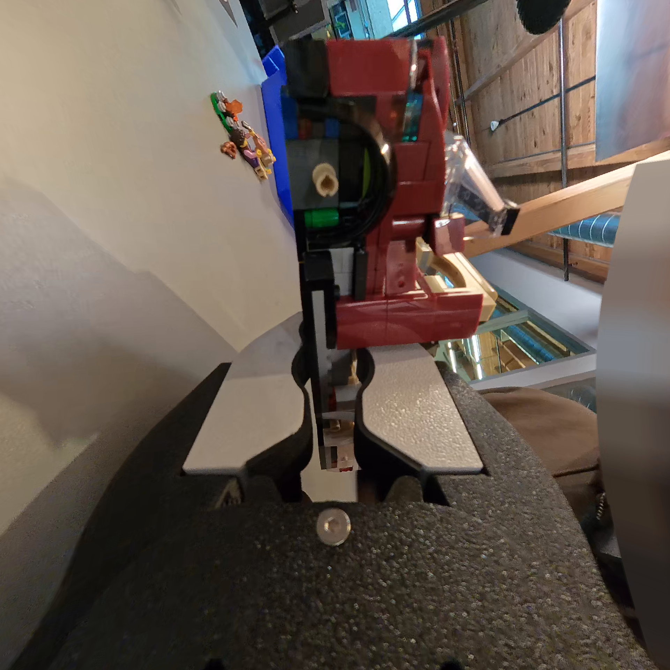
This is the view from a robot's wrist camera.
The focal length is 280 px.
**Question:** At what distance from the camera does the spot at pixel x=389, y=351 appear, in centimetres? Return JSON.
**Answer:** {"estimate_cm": 9.8}

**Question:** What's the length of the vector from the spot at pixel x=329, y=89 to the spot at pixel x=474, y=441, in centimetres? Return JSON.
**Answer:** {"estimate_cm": 9.1}

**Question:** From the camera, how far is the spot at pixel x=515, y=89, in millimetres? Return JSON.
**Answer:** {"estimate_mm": 3861}

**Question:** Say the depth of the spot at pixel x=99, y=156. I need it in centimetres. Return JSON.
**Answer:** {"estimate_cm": 11.4}

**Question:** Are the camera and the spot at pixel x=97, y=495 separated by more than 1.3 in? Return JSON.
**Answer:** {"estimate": true}

